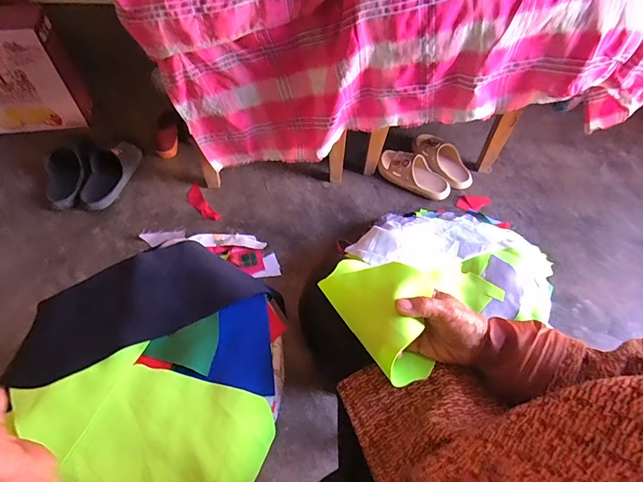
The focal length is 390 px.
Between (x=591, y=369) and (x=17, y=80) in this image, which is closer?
(x=591, y=369)

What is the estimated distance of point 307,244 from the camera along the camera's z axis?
1009 millimetres

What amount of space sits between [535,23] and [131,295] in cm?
77.9

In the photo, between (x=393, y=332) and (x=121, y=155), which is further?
(x=121, y=155)

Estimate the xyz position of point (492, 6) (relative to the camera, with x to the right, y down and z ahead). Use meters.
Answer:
(0.286, -0.391, 0.662)

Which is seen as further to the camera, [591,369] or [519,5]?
[519,5]

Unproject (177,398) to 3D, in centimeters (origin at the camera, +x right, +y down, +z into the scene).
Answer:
(-14.8, 16.2, 40.6)

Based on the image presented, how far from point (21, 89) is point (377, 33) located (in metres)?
0.99

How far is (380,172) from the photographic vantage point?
1.17 metres

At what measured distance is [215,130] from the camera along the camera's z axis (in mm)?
920

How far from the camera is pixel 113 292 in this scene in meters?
0.48

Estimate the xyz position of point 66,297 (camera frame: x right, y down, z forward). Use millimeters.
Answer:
(-310, 69, 480)

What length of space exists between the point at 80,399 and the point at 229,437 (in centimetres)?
15.6

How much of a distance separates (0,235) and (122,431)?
879 millimetres

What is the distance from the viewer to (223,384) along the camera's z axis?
1.373 feet

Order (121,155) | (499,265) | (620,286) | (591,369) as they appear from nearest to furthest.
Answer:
(591,369) < (499,265) < (620,286) < (121,155)

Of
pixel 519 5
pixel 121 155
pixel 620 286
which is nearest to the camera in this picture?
pixel 519 5

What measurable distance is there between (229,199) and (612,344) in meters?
0.99

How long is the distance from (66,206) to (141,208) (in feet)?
0.60

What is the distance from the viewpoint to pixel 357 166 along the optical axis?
120.6cm

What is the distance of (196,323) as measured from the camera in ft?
1.48

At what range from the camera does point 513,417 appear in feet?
0.95

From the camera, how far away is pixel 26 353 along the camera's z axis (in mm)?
438
